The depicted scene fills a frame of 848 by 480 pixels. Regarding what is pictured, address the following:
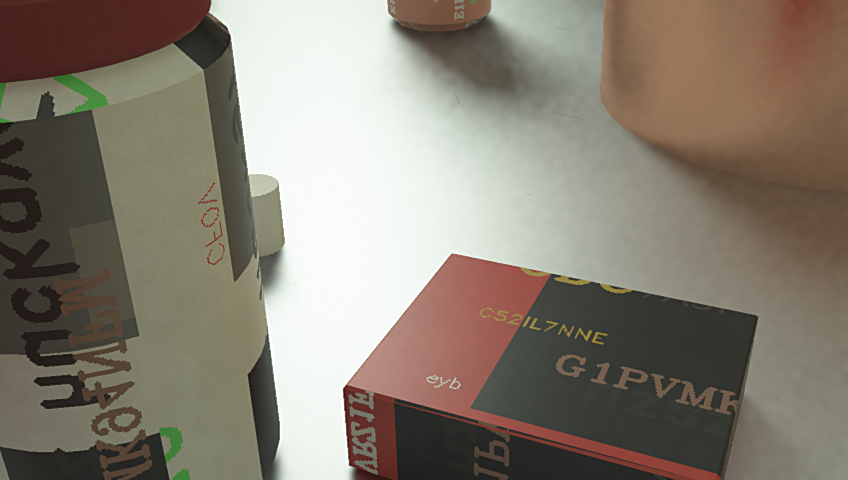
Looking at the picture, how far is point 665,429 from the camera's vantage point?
20.8cm

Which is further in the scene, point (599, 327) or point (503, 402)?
point (599, 327)

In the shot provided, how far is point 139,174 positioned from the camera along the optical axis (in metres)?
0.168

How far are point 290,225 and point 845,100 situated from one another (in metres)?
0.208

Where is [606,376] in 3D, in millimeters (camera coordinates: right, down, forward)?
(43, 33, 225)

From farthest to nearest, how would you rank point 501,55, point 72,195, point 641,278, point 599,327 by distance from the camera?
point 501,55 → point 641,278 → point 599,327 → point 72,195

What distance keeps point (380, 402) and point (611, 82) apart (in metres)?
0.249

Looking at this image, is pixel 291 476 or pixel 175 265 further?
pixel 291 476

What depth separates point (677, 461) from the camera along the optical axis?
0.199 m

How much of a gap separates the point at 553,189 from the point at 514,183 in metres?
0.016

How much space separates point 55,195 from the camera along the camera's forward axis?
16.2 centimetres

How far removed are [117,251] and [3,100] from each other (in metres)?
0.033

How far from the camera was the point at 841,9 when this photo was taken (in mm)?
328

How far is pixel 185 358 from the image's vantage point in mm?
191

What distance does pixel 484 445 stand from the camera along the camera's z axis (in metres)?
0.214

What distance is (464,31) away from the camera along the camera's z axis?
1.788 ft

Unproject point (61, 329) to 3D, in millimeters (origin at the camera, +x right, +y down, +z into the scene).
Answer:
(-67, 17, 175)

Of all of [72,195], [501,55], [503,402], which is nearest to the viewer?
[72,195]

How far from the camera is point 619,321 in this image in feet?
0.801

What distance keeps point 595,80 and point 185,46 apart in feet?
1.072

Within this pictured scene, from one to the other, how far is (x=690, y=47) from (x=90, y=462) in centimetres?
27.3

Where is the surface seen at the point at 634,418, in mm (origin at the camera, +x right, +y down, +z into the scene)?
(47, 40, 211)

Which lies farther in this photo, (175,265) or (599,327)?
(599,327)
